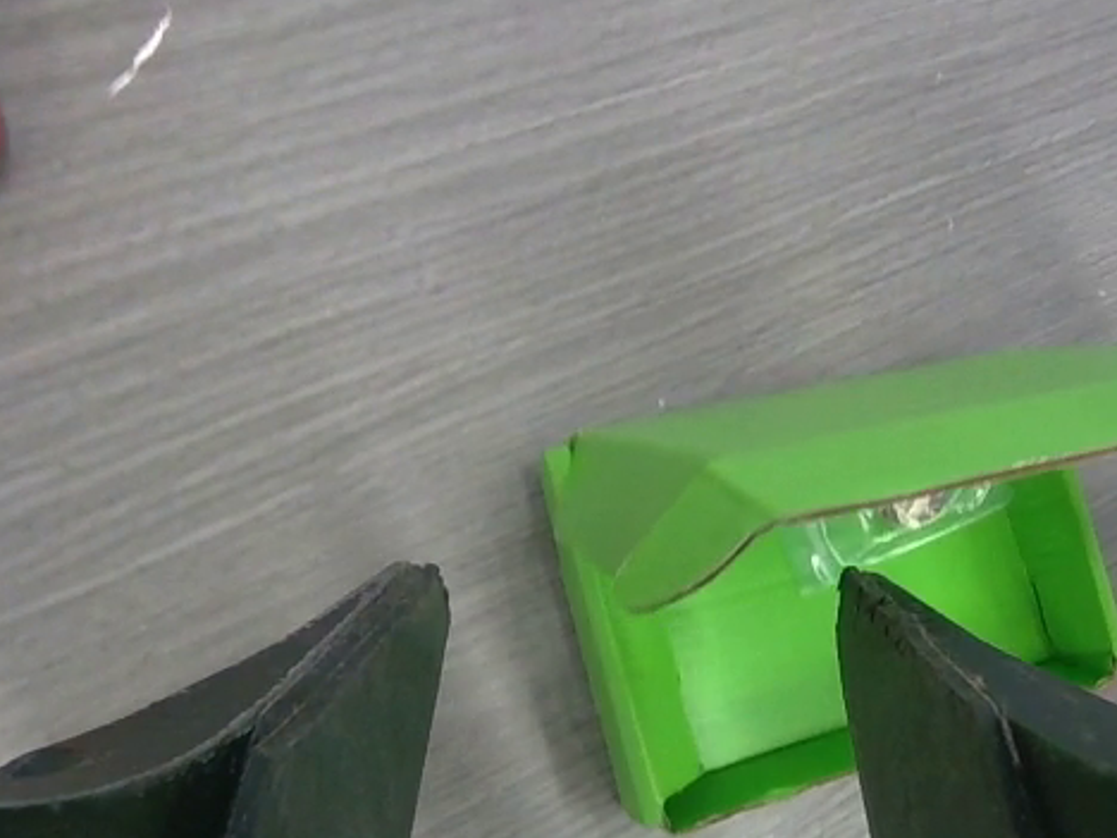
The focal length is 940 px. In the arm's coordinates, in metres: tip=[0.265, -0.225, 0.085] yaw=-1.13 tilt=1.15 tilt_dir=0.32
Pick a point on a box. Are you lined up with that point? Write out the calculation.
Box: at (676, 507)
Going straight down, the gripper lands at: (639, 590)
Offset right in the picture ≈ -0.002 m
Offset up in the picture ≈ 0.007 m
Picture right, in the arm's axes = (cos(yaw), sin(yaw)) = (cos(-1.13), sin(-1.13)) = (0.427, -0.904)
Picture up, in the arm's axes = (-sin(yaw), cos(yaw)) = (0.904, 0.427)
Move = offset right × picture right + offset up × picture up = -0.002 × (0.427, -0.904) + 0.007 × (0.904, 0.427) = (0.005, 0.005) m
New position = tip + move = (0.265, -0.225) + (0.005, 0.005) = (0.270, -0.220) m
Length of the move = √(0.005² + 0.005²) = 0.007 m
Lined up (within 0.02 m)? 0.007 < 0.02, so yes
